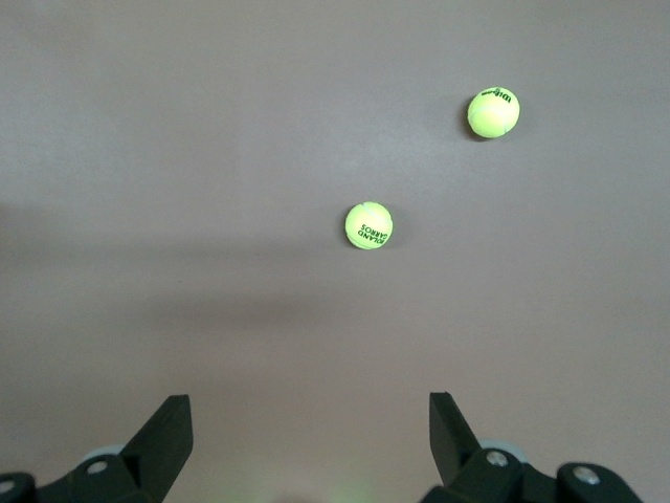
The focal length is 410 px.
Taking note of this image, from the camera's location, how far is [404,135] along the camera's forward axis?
23.80 inches

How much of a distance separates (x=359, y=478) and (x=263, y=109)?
2.059 feet

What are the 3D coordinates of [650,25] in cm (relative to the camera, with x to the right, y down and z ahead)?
(45.2, -32.8, 58.2)

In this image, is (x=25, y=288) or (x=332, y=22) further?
(x=25, y=288)

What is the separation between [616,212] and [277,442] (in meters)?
0.662

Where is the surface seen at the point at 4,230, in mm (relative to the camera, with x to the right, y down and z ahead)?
(-513, -36, 618)

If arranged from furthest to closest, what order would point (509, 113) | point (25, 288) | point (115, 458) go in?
point (25, 288)
point (509, 113)
point (115, 458)

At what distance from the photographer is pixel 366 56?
1.921ft

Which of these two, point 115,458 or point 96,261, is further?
point 96,261

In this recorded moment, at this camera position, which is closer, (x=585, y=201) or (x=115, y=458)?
(x=115, y=458)

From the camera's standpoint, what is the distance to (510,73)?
592 mm

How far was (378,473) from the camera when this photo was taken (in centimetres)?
69.6

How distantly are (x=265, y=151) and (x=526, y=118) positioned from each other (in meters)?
0.393

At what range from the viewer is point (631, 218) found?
62.7cm

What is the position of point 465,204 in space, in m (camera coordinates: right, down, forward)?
(0.196, -0.074, 0.622)

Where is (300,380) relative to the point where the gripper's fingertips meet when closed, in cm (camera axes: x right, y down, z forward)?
(-5.0, 15.0, 50.3)

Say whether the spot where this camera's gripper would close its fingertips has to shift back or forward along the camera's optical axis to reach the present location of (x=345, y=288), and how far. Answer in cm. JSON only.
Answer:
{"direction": "forward", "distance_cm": 47.8}

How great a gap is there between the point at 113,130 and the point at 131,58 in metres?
0.107

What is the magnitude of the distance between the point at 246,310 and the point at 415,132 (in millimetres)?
379

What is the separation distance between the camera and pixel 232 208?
619mm

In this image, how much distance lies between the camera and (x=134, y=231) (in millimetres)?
622

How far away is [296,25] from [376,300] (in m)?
0.424

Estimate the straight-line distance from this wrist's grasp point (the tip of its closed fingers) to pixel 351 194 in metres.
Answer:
0.479

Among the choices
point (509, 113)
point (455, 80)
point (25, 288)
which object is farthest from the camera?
point (25, 288)

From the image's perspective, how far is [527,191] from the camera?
619 millimetres

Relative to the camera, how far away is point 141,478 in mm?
115

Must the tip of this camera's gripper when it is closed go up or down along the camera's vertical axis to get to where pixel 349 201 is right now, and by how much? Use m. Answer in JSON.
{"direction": "up", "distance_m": 0.138}
